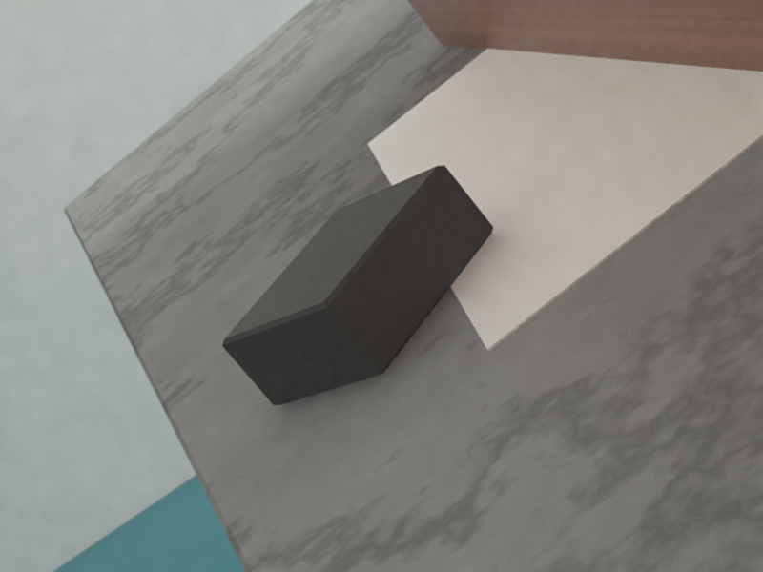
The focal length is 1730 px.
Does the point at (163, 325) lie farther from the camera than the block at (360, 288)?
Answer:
yes
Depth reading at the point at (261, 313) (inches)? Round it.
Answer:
approximately 18 inches
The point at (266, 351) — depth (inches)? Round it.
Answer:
approximately 18 inches
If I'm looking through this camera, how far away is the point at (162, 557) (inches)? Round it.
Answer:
approximately 137 inches
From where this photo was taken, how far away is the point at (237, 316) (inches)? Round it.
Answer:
approximately 23 inches
